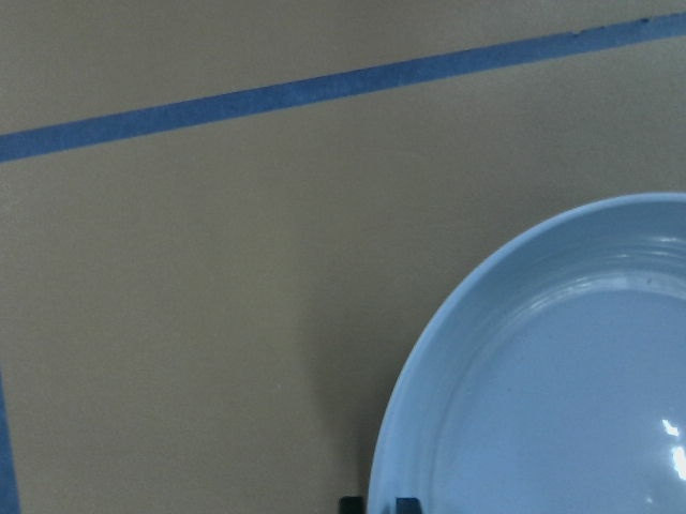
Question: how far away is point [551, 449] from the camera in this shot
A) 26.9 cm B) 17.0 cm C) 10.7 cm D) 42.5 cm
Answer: B

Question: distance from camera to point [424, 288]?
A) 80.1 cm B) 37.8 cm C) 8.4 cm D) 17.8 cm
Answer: D

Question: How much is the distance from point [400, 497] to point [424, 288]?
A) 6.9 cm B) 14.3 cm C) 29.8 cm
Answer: A

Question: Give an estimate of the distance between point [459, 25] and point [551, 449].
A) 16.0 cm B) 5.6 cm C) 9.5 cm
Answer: A

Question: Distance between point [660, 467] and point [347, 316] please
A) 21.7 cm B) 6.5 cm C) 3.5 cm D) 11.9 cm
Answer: D

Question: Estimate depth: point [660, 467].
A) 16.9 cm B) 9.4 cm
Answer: A

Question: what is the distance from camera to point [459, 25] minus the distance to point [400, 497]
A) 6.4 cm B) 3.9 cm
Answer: B

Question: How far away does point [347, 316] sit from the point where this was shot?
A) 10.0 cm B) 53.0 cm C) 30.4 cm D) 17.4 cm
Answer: D

